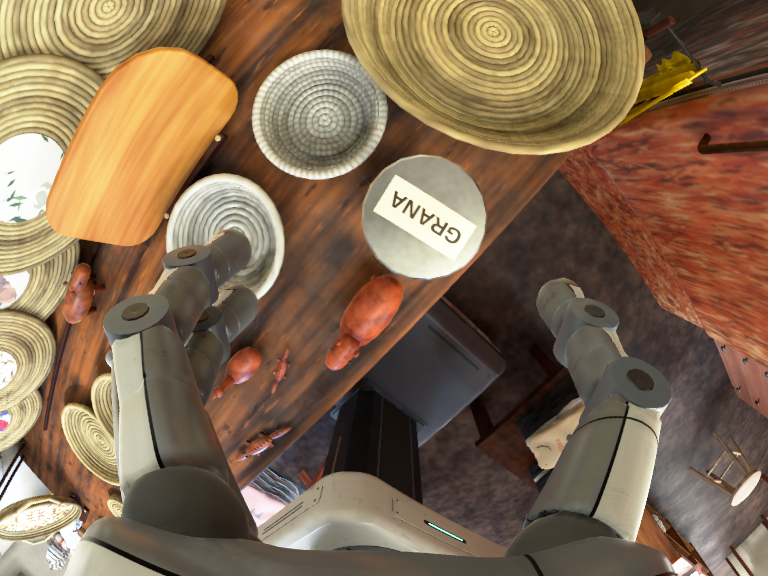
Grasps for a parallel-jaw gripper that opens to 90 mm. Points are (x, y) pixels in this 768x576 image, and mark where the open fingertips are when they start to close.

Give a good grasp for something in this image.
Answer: [[68, 276], [92, 315]]

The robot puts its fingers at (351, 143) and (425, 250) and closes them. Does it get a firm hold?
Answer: No

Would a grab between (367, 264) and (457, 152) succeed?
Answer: Yes

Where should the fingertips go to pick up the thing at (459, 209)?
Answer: [[354, 246], [480, 174]]

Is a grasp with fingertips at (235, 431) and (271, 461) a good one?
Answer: Yes

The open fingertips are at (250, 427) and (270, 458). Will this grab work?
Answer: Yes

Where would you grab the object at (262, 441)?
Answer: [[250, 430], [273, 452]]

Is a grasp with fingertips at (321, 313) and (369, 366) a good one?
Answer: Yes

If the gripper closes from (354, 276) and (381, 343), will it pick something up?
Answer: Yes

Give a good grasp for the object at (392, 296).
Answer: [[335, 299], [390, 342]]

